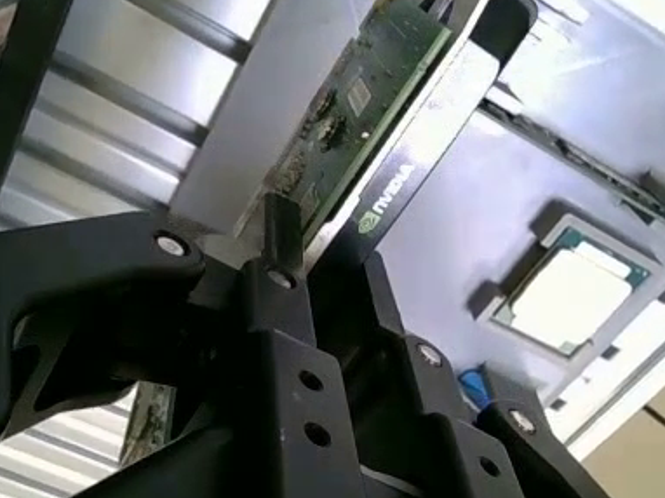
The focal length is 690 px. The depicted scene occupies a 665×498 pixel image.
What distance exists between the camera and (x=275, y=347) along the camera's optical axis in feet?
0.298

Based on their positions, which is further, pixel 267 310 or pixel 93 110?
pixel 93 110

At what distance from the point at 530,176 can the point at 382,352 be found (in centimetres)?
19.7

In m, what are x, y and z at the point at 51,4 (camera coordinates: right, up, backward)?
(-0.099, 0.086, -0.239)

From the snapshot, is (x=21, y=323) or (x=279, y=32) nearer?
(x=21, y=323)

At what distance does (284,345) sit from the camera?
0.092 m

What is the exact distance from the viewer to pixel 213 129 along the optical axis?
0.921 ft

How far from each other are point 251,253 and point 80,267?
4.0 centimetres

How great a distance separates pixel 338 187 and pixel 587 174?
0.597 feet

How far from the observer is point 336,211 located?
13.1 centimetres

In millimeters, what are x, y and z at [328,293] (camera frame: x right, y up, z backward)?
(-1, -9, -139)

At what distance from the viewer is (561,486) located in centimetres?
10.2

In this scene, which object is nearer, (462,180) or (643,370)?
(462,180)

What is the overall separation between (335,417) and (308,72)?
20.8cm

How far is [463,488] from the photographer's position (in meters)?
0.084

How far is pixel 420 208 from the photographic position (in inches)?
11.79

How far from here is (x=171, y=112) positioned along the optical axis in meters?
0.281

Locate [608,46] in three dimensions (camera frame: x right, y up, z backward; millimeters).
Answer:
(105, 77, -271)

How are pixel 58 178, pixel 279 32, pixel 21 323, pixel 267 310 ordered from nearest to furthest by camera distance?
pixel 21 323
pixel 267 310
pixel 279 32
pixel 58 178

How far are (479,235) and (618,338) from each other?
10.0cm

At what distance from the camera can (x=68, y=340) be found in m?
0.092

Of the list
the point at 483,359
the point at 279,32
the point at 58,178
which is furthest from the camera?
the point at 483,359

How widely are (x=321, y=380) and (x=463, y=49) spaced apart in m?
0.068
